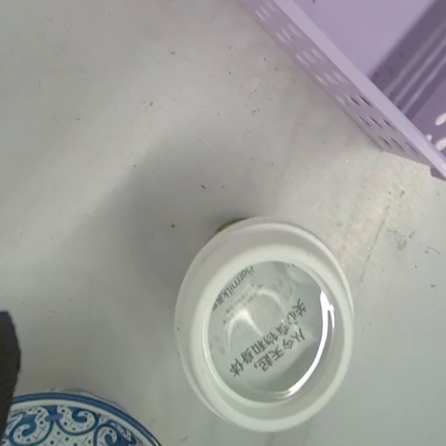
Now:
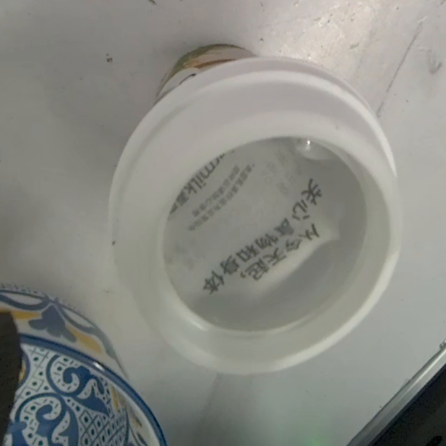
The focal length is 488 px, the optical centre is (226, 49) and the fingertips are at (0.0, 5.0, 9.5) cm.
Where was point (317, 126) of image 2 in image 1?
[301, 258]
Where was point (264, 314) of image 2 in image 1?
[272, 392]
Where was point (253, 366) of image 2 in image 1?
[267, 423]
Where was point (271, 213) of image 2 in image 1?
[273, 318]
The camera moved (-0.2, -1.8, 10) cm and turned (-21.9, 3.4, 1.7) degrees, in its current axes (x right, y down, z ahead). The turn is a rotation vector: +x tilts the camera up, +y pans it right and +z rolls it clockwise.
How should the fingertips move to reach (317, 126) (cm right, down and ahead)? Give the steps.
Same point in image 1: (301, 258)
Lens distortion: small, but non-square pixels can throw off triangulation
Depth ~ 10.4 cm
Right of the camera = (x - centre x) * depth / focal length = (317 - 226) * 10.4 / 488 = 1.9 cm
Down from the camera = (y - centre y) * depth / focal length = (126 - 49) * 10.4 / 488 = 1.6 cm
From the fingertips = (right, down, depth) - fingertips = (1.9, 1.6, 10.4) - (0.0, 5.0, 9.5) = (1.9, -3.4, 0.9) cm
Between the fingers? no
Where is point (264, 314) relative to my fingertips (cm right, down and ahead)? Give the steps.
Same point in image 1: (272, 392)
Lens distortion: small, but non-square pixels can throw off triangulation
Depth ~ 12.5 cm
Right of the camera ~ 1.0 cm
Down from the camera ~ 6.4 cm
From the fingertips = (right, down, depth) - fingertips = (1.0, 6.4, 12.5) - (0.0, 5.0, 9.5) = (1.0, 1.4, 3.0) cm
Between the fingers? no
